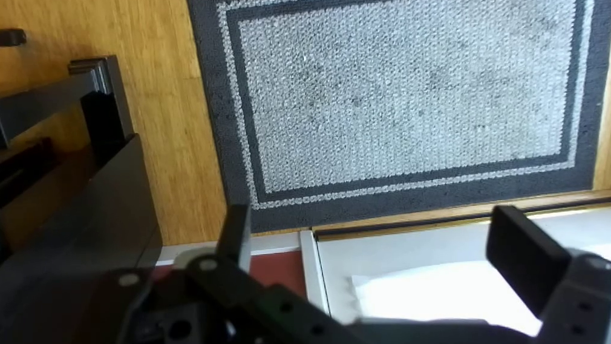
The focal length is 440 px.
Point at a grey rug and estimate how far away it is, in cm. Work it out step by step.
Position in the image: (411, 88)
Edge pixels: (207, 105), (608, 58)
Span in pixels = √((608 - 207)² + (105 - 58)²) = 404 px
Actual span ≈ 121.6 cm
Depth = focal length × actual span / span in pixels = 440 × 121.6 / 404 = 132.4 cm
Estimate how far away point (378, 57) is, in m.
1.30
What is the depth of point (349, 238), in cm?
152.6
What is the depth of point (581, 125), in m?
1.42
